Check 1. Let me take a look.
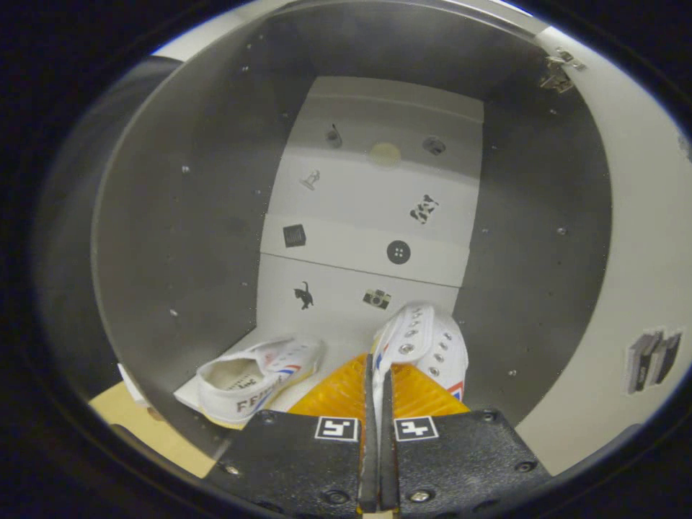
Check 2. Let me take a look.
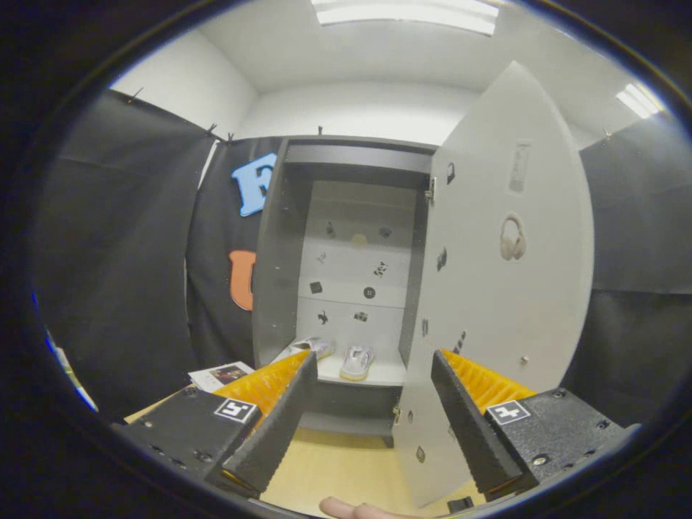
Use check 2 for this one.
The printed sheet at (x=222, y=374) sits 699 mm from the camera.
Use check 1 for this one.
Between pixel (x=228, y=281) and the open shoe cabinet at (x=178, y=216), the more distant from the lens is pixel (x=228, y=281).
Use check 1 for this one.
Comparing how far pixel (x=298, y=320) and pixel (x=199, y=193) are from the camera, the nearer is pixel (x=199, y=193).
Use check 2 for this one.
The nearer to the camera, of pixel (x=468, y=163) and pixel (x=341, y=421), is pixel (x=468, y=163).
